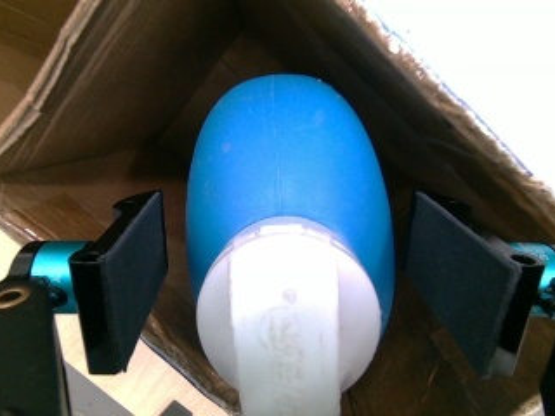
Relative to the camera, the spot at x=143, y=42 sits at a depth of 12 centimetres.
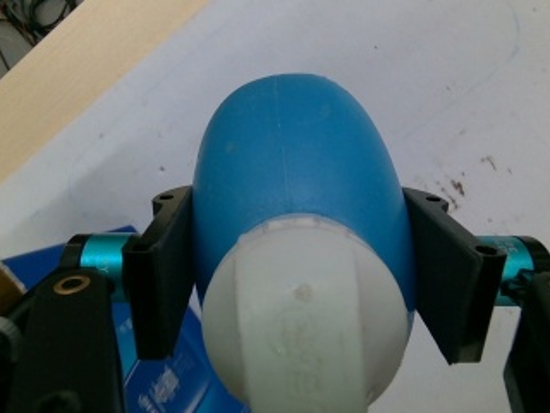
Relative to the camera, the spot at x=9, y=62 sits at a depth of 107 centimetres.
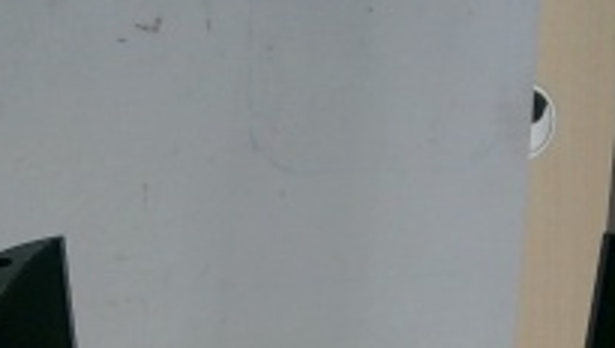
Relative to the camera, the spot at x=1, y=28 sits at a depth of 35 centimetres.
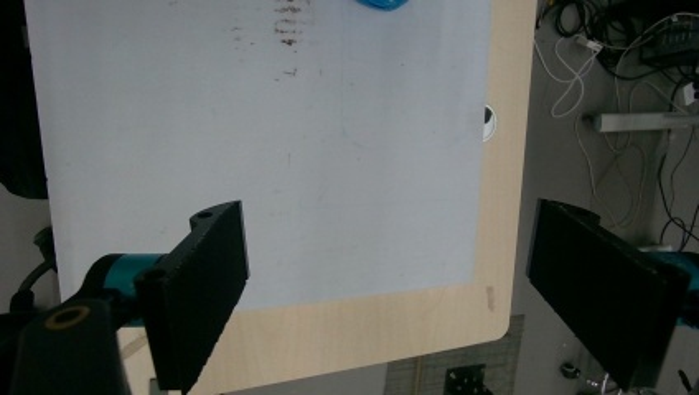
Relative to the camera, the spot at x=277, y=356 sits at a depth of 47 centimetres.
